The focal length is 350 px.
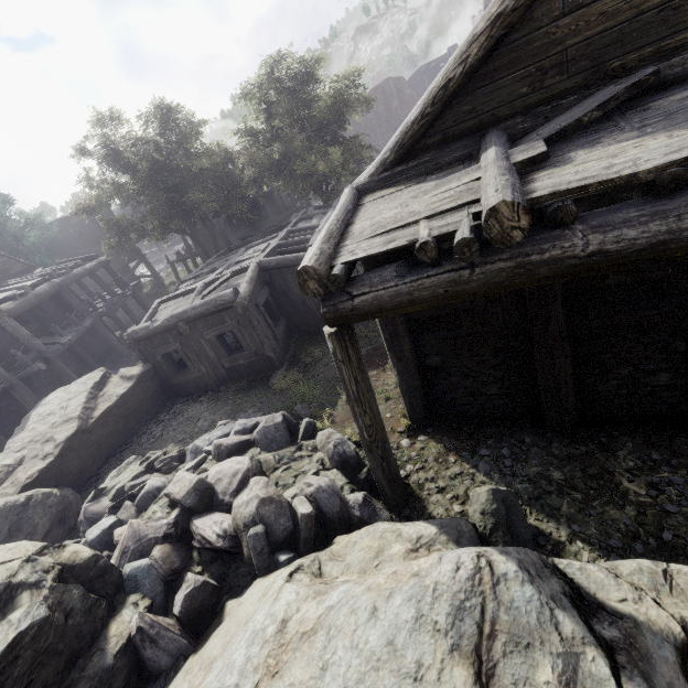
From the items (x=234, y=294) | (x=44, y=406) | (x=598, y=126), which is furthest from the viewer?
(x=44, y=406)

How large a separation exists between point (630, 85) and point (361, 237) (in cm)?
318

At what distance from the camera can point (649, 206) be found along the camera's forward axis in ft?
9.65

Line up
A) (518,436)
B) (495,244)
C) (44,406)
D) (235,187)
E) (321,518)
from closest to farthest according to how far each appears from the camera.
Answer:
(495,244) < (321,518) < (518,436) < (44,406) < (235,187)

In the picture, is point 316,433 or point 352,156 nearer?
point 316,433

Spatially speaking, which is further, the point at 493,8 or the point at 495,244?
the point at 493,8

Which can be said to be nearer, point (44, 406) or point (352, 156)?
point (44, 406)

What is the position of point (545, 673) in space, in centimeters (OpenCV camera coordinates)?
(160, 262, 282)

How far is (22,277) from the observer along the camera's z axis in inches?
681

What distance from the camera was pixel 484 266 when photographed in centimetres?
352

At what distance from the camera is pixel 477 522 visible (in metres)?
5.11

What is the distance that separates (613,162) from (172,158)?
24463 mm

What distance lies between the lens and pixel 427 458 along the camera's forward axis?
22.3 feet

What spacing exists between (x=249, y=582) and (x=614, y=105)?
7.64 m

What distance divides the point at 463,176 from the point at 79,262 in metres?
24.3

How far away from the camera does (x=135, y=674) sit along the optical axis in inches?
179

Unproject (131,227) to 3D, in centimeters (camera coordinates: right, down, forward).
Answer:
(-1425, -778, 2354)

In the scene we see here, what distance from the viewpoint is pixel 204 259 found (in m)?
36.1

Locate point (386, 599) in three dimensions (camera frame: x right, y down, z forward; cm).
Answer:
(40, 244, 337)

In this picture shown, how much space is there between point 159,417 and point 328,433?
25.5ft

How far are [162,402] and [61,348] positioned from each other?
5.97m

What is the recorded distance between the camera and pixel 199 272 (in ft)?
52.4

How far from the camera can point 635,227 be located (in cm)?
296
